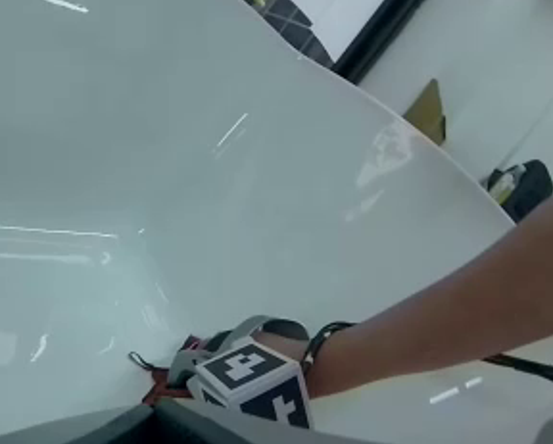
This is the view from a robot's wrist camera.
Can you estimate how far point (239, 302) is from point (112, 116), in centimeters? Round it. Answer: 32
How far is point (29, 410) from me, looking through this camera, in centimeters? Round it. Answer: 19
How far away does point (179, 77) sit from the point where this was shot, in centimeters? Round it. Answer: 39
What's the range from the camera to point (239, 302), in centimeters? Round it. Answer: 42
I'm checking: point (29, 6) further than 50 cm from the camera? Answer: no
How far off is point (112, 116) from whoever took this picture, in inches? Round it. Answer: 13
